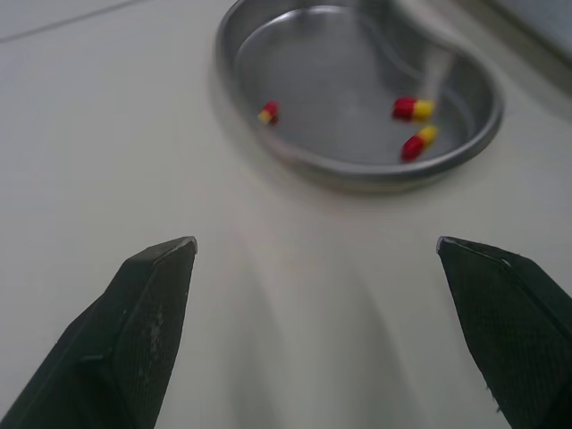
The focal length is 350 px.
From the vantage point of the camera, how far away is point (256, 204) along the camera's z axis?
0.552 feet

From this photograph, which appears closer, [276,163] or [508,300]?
[508,300]

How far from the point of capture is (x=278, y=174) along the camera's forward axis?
0.577 feet

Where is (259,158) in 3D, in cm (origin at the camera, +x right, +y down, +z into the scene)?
(-1.5, -2.9, 18.2)

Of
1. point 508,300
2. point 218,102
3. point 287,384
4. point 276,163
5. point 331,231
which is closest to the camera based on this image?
point 508,300

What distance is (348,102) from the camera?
0.196m

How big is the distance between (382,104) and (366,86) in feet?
0.054

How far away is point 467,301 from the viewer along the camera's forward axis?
0.086m

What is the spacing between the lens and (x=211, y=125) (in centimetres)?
19.7

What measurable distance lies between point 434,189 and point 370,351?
0.081 meters

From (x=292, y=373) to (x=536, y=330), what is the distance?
0.090 m

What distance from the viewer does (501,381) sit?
0.072 meters

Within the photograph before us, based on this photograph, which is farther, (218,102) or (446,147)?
(218,102)

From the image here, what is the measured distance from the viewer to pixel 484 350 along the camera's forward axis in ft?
0.258

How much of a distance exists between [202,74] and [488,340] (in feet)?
0.684

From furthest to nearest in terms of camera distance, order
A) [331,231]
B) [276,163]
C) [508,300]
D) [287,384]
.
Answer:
[276,163] → [331,231] → [287,384] → [508,300]

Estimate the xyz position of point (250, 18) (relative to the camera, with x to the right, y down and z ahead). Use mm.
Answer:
(-25, -128, 228)

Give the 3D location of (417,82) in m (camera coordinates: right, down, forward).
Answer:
(0.073, -0.075, 0.197)

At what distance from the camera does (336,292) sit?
0.477 feet

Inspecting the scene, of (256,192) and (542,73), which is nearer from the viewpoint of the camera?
(256,192)

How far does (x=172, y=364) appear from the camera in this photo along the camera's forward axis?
0.262 ft

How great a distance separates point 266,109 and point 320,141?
0.035 metres
